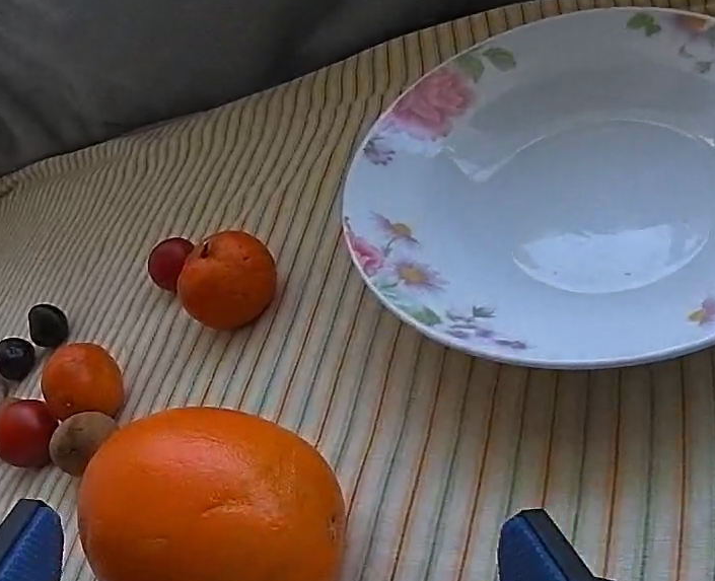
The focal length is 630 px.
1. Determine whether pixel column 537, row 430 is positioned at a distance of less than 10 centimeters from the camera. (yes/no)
No
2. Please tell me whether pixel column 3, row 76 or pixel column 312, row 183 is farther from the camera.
Pixel column 3, row 76
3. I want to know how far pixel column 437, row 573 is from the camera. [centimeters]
14.9 centimeters
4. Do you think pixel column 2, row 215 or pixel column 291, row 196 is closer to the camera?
Pixel column 291, row 196
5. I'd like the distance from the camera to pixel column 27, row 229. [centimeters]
42.3 centimeters
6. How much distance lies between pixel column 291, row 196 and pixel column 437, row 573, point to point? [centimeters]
19.3 centimeters
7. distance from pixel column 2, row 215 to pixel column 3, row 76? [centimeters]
12.2 centimeters
